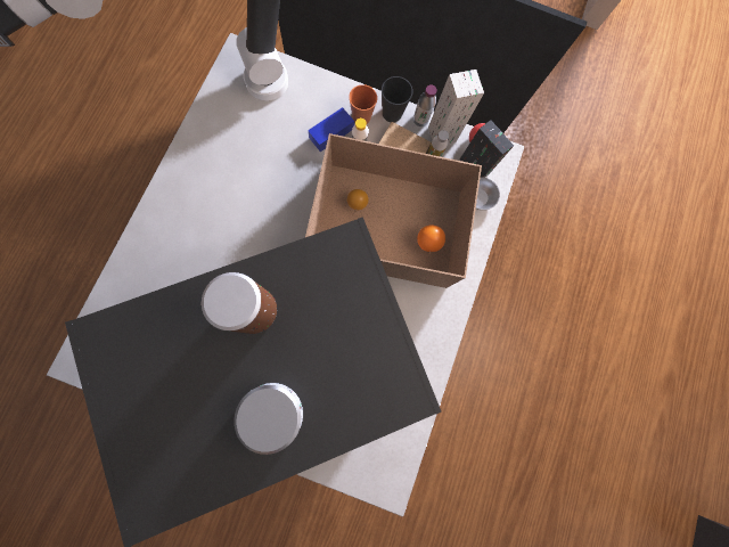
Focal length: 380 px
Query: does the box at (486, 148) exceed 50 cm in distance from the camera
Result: Yes.
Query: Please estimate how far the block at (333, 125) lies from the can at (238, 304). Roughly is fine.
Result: 84 cm
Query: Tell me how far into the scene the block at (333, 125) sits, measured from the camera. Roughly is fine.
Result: Estimated at 112 cm.
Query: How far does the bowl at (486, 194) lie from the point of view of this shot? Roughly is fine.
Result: Approximately 116 cm.
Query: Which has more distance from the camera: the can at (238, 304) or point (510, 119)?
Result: The farther one is point (510, 119).
